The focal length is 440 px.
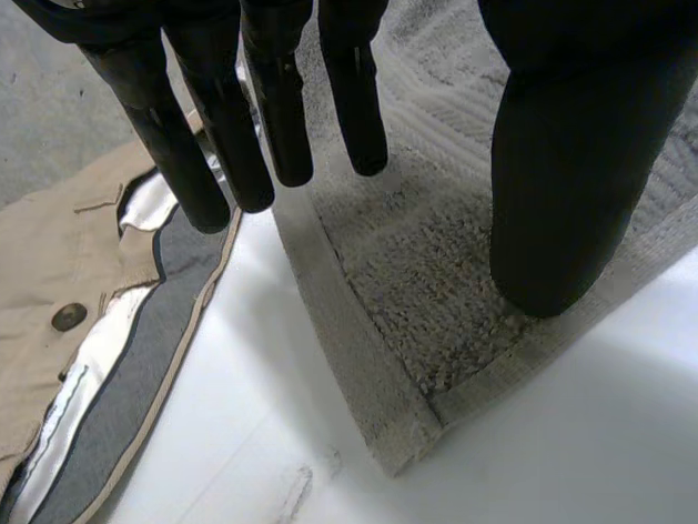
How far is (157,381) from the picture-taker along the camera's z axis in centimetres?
18.0

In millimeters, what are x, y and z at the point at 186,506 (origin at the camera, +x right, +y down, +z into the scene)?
(-49, 74, 130)

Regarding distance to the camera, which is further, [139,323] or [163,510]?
[139,323]

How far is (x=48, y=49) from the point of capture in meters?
0.505

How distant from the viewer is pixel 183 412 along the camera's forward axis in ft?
0.523

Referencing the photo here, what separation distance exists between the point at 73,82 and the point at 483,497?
0.625 metres

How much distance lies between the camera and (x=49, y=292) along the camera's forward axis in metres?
0.256

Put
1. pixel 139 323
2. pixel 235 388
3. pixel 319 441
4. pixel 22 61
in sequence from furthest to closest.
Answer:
pixel 22 61, pixel 139 323, pixel 235 388, pixel 319 441

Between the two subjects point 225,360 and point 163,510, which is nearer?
point 163,510

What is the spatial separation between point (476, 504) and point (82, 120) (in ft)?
2.024

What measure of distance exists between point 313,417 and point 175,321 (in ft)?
0.322

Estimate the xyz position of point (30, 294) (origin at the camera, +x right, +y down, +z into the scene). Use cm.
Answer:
(-19.3, 2.0, 26.1)

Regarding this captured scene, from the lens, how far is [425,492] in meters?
0.106

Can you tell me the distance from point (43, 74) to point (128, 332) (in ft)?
1.526

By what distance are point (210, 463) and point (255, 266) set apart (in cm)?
8.8

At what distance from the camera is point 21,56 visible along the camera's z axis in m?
0.495

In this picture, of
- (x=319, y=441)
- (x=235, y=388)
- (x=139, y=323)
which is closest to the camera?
(x=319, y=441)

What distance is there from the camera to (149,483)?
0.473ft

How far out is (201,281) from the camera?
0.690 ft

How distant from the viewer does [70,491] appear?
0.159m

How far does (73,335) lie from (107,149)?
0.425 metres

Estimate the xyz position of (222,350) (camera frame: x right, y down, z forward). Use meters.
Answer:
(-0.050, 0.035, 0.172)

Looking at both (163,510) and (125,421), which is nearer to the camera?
(163,510)
